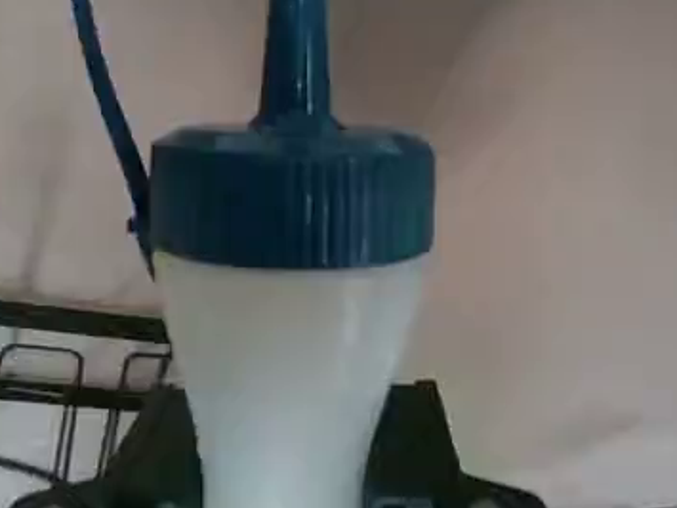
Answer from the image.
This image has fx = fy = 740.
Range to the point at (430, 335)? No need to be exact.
Estimated at 45 cm.
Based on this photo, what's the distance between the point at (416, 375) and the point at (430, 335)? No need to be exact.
About 7 cm, straight-line.
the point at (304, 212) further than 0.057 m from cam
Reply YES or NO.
YES
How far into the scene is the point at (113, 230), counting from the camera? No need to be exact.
Roughly 33 cm from the viewpoint.
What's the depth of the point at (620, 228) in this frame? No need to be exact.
Approximately 34 cm.
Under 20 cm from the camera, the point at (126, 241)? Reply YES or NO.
NO
